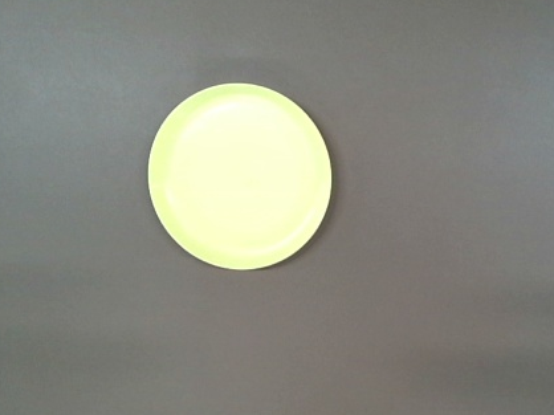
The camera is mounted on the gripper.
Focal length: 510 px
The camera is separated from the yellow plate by 526mm.
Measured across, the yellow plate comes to 187mm.
